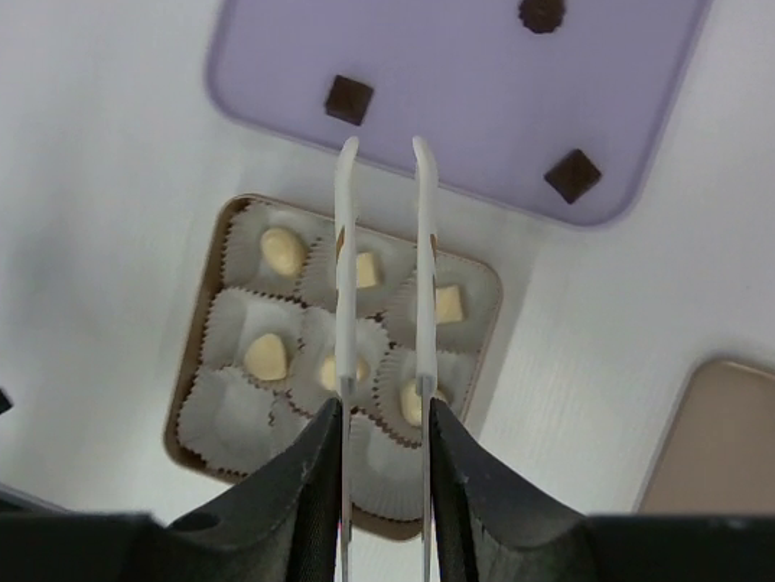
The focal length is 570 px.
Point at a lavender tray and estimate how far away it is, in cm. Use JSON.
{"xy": [501, 96], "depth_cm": 37.9}
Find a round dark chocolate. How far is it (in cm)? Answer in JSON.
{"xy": [543, 7], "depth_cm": 35.8}
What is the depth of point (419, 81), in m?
0.385
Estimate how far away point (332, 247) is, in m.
0.376
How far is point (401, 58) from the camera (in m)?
0.385
